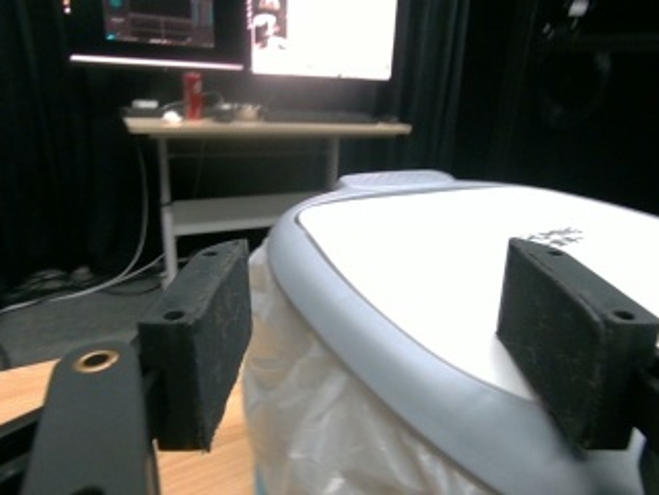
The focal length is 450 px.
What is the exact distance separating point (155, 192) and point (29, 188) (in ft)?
1.528

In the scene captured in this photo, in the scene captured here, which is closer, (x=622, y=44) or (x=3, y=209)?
(x=622, y=44)

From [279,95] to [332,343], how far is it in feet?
6.427

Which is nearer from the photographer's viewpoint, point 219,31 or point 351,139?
point 219,31

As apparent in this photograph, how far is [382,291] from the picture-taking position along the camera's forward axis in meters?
0.124

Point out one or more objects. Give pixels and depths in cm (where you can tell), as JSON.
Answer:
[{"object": "desk", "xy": [256, 126], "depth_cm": 146.3}, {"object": "bag", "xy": [307, 411]}, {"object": "white lid", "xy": [433, 258], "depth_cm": 16.0}, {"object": "red can", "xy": [192, 95], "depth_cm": 142.5}]

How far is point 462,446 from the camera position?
8.0 cm

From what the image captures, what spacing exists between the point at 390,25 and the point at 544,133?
2.591 ft

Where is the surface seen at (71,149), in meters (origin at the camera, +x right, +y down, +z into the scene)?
(-1.009, -0.382, 1.749)

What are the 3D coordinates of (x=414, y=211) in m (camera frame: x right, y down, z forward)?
(0.039, -0.016, 0.201)

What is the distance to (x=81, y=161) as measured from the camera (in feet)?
5.818

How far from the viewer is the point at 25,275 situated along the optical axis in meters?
1.846

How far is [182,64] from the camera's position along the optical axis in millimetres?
1632

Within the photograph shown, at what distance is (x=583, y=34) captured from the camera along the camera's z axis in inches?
52.76

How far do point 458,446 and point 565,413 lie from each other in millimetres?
19

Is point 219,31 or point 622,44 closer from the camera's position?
point 622,44

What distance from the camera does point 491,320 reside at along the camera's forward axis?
0.362ft

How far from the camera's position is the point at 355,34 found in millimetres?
1818
